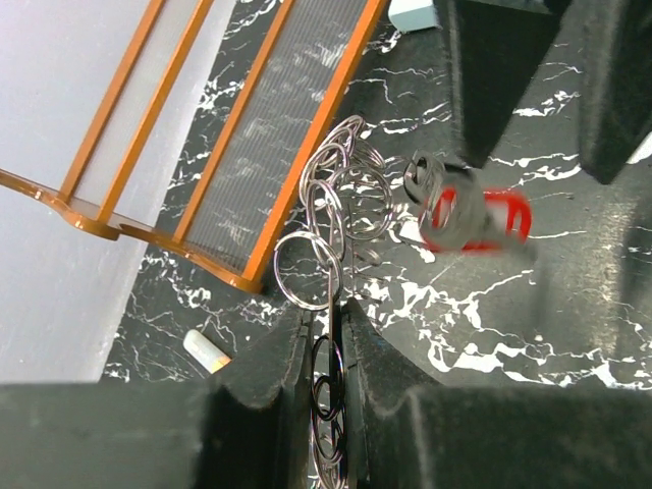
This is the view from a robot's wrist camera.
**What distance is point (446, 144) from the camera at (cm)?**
35.5 centimetres.

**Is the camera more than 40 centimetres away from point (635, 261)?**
No.

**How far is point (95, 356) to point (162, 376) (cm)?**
18.3 centimetres.

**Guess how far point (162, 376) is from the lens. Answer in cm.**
51.4 centimetres.

